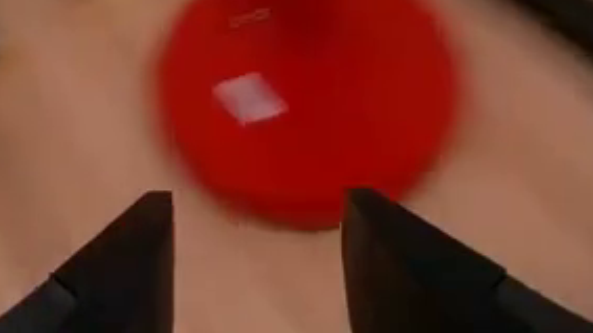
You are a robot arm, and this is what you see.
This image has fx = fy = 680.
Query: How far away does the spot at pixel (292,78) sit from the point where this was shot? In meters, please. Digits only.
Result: 0.315
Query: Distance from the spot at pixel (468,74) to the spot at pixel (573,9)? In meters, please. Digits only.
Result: 0.056
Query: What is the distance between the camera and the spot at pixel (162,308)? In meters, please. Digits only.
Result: 0.088
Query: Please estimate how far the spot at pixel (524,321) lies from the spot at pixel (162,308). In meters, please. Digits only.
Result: 0.043
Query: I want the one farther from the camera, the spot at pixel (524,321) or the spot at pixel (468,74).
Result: spot at pixel (468,74)
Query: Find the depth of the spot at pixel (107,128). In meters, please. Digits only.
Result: 0.338
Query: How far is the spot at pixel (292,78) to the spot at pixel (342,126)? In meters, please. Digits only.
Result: 0.033
